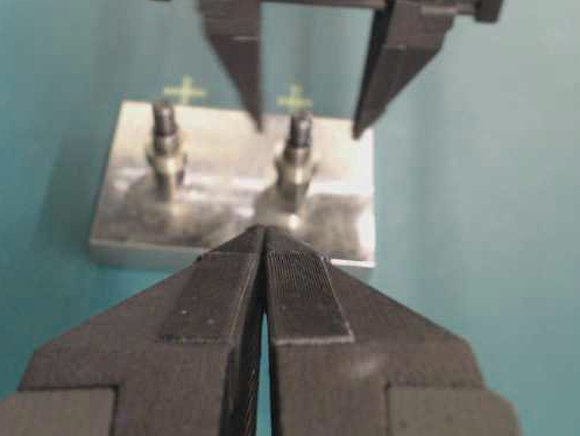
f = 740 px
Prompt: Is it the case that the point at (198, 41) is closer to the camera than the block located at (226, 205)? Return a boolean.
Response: false

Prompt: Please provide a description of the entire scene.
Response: A shiny rectangular metal block with two upright threaded posts rests on a teal surface. Two yellowish plus-shaped marks are visible just beyond the block. Dark gripper jaws occupy the lower foreground, and another pair of dark, pointed jaws extends down from the top.

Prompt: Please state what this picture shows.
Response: The picture shows dark gripper jaws above a metallic block with two upright threaded posts, resting on a teal surface.

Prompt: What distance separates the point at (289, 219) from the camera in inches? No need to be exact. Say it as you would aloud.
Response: fifteen inches

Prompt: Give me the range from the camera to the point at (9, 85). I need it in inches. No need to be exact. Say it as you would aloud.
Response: eighteen inches

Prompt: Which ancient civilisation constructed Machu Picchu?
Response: Machu Picchu was constructed by the Inca civilisation in the fifteenth century.

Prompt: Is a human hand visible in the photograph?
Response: No, none is visible.

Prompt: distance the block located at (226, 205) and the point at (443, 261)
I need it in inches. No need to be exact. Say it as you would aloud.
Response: five inches

